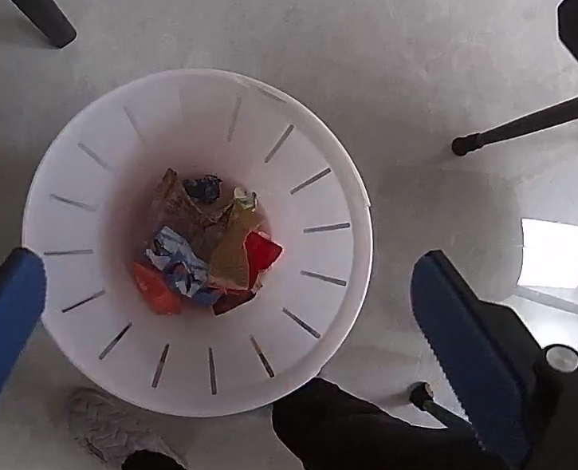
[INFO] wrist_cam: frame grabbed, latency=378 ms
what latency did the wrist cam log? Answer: The logged latency was 378 ms.
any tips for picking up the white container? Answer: Grip the rim, keep it upright
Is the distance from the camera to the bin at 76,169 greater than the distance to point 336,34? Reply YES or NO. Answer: NO
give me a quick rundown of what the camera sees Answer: Looking down into a round white bin with slotted sides, with some crumpled wrappers and paper at the bottom. It sits on a grey floor with dark thin legs around it, and there's a shoe at the bottom left. Blue pads show at the left and right edges.
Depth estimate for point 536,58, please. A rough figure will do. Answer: 101 centimeters
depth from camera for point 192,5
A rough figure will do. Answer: 86 centimeters
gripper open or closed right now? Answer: open
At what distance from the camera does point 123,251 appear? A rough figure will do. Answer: 51 centimeters
